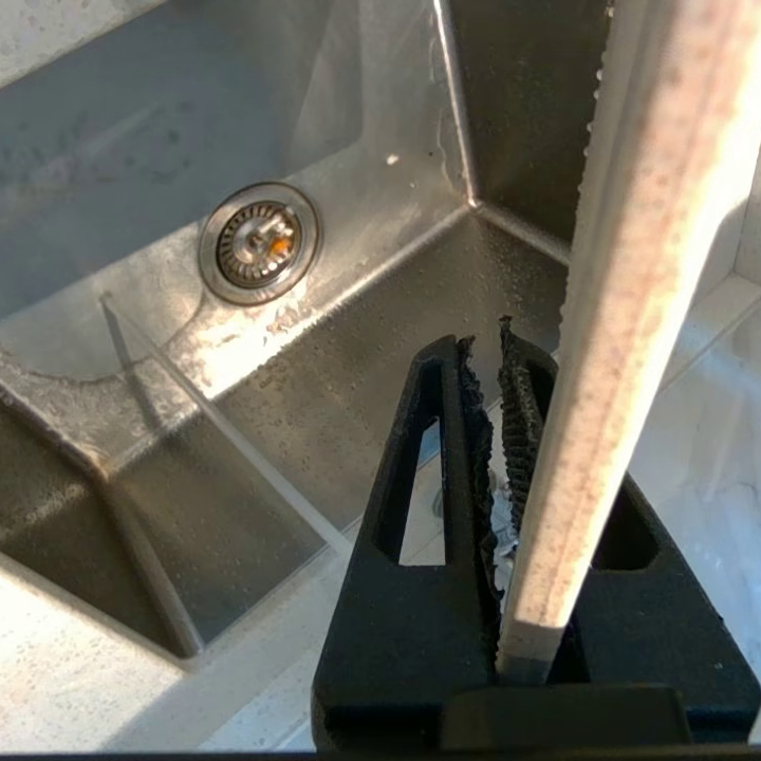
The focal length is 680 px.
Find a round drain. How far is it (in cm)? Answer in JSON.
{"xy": [257, 241], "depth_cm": 60.7}
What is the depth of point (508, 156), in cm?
67.1
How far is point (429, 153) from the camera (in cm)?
67.7
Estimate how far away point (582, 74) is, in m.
0.533
